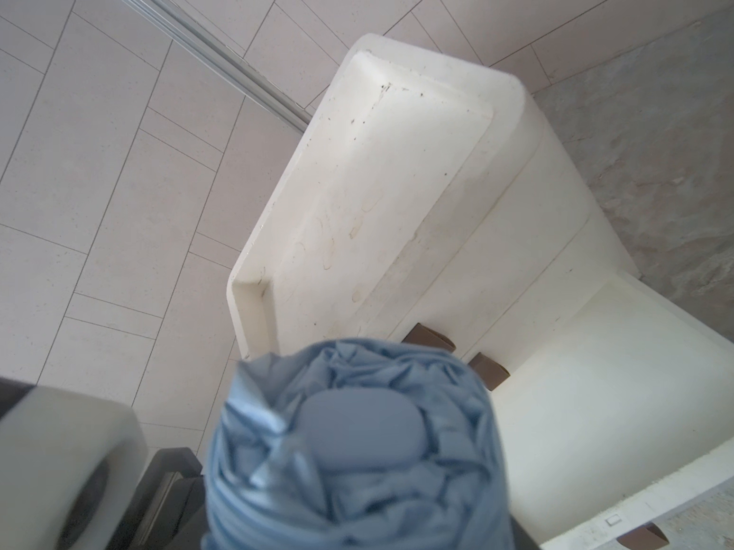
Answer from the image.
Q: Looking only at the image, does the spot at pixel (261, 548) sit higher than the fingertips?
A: no
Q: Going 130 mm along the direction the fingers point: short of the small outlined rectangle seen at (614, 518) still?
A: no
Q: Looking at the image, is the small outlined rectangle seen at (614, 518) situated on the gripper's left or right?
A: right
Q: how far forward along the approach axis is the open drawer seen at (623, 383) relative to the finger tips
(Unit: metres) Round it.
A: 0.17 m
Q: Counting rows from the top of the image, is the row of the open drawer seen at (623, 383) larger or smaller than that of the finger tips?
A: smaller
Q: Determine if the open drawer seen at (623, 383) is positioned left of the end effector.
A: no
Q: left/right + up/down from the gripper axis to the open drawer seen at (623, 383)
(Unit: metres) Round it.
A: right by 0.25 m, down by 0.10 m
